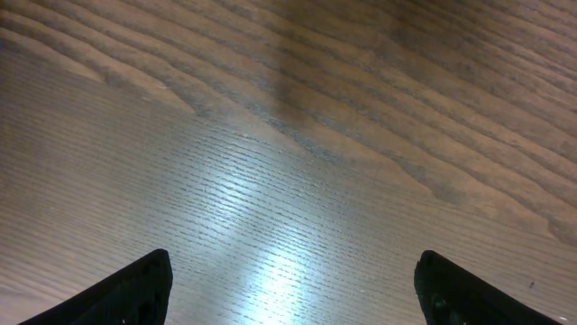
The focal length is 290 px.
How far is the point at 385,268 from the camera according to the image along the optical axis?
0.674ft

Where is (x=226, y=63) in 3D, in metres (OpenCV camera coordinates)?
(-0.039, -0.059, 0.175)

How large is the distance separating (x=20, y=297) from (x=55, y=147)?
5.26 inches

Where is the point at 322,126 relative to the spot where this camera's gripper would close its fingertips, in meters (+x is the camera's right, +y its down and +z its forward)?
(0.020, -0.056, 0.087)

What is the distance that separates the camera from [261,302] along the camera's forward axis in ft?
0.72

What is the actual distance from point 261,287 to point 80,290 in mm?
143

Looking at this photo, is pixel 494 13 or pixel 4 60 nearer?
pixel 494 13

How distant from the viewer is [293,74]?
17.5cm

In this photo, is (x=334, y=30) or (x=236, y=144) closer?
(x=334, y=30)

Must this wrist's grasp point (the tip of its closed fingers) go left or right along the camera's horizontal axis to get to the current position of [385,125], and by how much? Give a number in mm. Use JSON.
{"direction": "right", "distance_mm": 59}

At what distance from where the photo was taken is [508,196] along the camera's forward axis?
0.19 m

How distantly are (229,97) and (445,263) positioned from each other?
0.14 m

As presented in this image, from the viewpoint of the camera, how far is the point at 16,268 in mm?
223

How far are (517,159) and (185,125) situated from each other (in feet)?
0.69

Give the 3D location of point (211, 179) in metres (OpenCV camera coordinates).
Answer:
(-0.053, 0.011, 0.195)

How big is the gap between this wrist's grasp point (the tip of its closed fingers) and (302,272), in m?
0.12

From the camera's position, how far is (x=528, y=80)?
0.551ft

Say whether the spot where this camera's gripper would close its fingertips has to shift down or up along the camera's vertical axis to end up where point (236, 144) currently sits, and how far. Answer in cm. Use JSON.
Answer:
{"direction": "up", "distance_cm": 4.5}

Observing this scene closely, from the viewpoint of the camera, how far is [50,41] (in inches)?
6.97

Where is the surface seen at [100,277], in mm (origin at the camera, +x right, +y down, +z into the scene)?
(-145, 87, 221)

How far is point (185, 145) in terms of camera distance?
190 millimetres

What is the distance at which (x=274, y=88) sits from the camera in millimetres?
177

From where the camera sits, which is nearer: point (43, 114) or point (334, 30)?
point (334, 30)

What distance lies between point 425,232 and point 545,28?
13.6 centimetres

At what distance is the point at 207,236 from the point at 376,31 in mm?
171
